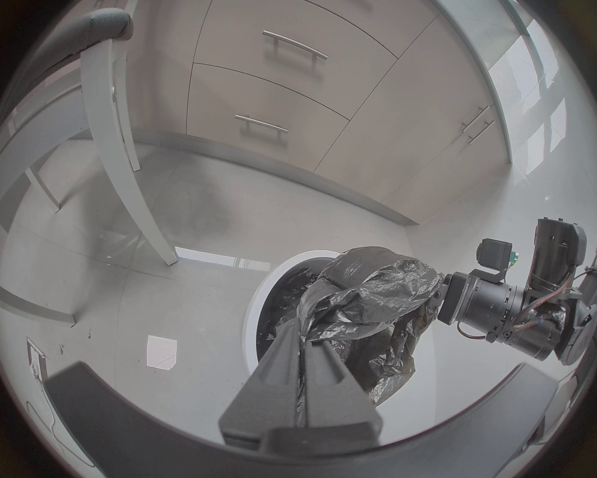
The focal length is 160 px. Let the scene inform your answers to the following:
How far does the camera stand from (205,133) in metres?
0.40

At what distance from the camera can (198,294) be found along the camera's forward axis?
33.0 centimetres

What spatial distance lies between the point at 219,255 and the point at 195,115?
1.361ft

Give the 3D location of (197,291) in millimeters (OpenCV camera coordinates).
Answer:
(-238, 124, 332)

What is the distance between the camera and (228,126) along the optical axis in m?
0.39

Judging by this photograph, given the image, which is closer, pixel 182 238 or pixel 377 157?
pixel 182 238

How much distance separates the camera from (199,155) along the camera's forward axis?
51.2cm

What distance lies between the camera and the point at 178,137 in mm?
430

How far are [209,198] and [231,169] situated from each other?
0.551 feet

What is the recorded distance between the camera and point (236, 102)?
0.33 metres

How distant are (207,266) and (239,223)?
16.2cm

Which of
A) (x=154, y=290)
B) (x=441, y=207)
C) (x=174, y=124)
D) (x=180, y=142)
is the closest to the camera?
(x=154, y=290)

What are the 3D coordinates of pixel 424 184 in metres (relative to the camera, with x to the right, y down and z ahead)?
(0.566, -0.244, 0.581)

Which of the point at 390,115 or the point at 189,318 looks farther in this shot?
the point at 390,115

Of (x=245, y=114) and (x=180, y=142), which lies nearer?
(x=245, y=114)

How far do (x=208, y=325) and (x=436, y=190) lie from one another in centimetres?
101.3

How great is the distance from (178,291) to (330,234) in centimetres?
52.4

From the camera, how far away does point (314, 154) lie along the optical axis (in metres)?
0.49

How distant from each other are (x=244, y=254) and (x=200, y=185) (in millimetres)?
280

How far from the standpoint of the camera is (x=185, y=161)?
1.555 feet

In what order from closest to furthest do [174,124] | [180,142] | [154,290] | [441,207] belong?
[154,290] → [174,124] → [180,142] → [441,207]

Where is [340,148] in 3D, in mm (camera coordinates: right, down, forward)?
(139, -295, 473)

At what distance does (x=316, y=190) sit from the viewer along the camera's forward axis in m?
0.71
